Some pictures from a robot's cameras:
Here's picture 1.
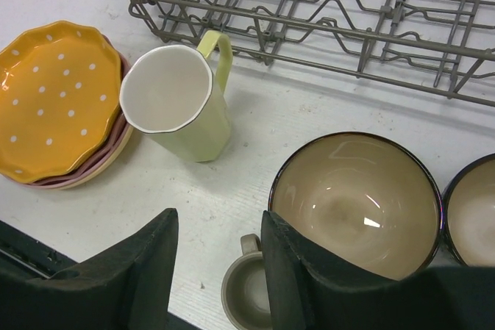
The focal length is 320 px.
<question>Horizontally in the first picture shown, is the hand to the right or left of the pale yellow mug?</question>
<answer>right</answer>
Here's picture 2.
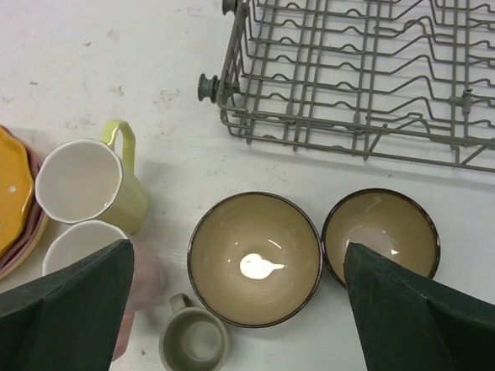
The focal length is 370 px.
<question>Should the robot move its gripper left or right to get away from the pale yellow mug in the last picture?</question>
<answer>right</answer>
